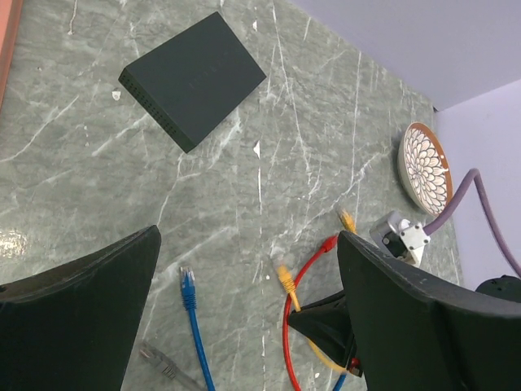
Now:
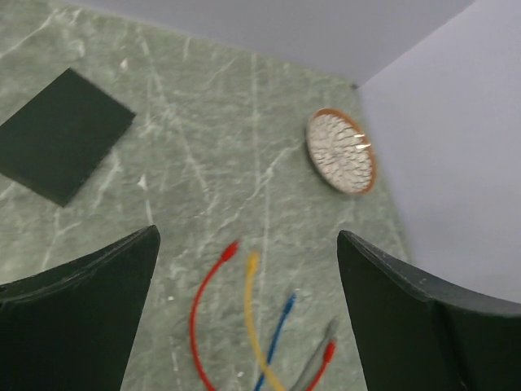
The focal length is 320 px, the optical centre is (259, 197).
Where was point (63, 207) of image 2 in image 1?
[186, 153]
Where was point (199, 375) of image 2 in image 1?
[284, 366]
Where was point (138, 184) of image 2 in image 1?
[254, 150]
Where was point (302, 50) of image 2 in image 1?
[405, 60]
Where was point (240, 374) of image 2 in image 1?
[317, 375]
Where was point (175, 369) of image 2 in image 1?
[263, 354]
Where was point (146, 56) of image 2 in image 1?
[274, 24]
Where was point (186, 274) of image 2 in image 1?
[283, 256]
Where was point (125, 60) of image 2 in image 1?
[256, 22]
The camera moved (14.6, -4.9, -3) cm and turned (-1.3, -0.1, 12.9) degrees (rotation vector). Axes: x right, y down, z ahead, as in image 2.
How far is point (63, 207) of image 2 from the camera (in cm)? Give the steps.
Same point in image 1: (186, 153)
Lens distortion: small
Corrected for the turn = (186, 153) rotated by (1.3, 0.1, -12.9) degrees = (178, 163)
Shift in x = 178 - 63 = 115 px
Pixels from centre = 178 - 259 = -81 px
Depth = (focal length × move right - pixels from centre × move ahead) / shift = (320 × 14.6 - (-81) × (-3)) / 115 = (4672 - 243) / 115 = 4429 / 115 = 38.5 cm
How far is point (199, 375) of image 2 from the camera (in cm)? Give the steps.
Same point in image 1: (284, 366)
Lens distortion: small
Corrected for the turn = (284, 366) rotated by (1.3, 0.1, -12.9) degrees = (320, 347)
Shift in x = 320 - 199 = 121 px
Pixels from centre = 320 - 259 = 61 px
Depth = (focal length × move right - pixels from centre × move ahead) / shift = (320 × 14.6 - 61 × (-3)) / 121 = (4672 - (-183)) / 121 = 4855 / 121 = 40.1 cm
